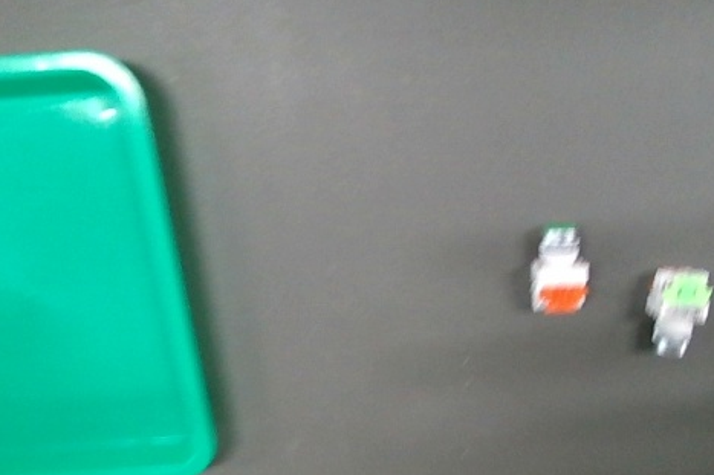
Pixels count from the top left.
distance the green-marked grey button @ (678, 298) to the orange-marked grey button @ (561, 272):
9.2 cm
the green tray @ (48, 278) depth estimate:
46.7 cm
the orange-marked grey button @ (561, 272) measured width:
4.3 cm
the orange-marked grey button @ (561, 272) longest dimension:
6.7 cm
